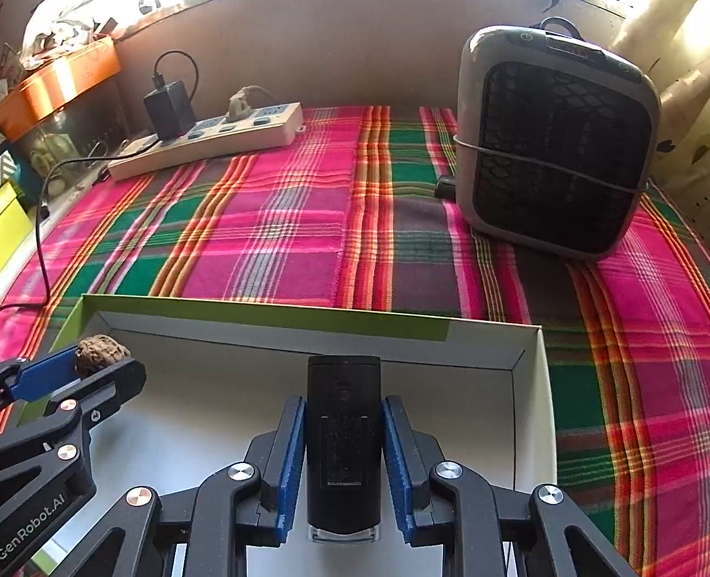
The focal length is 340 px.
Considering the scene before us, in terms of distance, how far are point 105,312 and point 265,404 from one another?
0.389ft

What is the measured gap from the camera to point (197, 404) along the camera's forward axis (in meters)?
0.144

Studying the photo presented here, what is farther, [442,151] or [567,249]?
[442,151]

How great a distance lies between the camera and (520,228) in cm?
18.3

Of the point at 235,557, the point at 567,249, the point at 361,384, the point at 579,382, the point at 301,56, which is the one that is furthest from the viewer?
the point at 301,56

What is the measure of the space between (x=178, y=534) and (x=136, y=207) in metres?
0.331

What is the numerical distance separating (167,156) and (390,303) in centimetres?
32.5

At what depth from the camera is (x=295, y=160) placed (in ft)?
0.984

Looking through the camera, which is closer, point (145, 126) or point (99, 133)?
point (99, 133)

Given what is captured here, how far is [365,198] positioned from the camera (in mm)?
244

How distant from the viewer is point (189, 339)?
16.8 cm

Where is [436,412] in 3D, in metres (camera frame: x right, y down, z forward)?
(0.035, 0.052, 0.135)

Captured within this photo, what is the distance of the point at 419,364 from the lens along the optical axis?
15.0 cm

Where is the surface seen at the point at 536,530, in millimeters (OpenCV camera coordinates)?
(41, 51, 52)

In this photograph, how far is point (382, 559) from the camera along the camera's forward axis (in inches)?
3.81

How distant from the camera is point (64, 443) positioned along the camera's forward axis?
7.3 centimetres

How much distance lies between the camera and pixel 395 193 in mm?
246

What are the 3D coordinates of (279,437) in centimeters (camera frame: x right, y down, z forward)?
(-2.1, 4.1, 8.6)

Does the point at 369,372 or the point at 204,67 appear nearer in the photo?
the point at 369,372

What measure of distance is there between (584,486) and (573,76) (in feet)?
0.612

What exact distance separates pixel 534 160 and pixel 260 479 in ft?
0.599

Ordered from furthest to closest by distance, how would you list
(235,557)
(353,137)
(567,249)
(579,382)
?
(353,137), (567,249), (579,382), (235,557)

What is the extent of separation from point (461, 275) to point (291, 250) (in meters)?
0.104
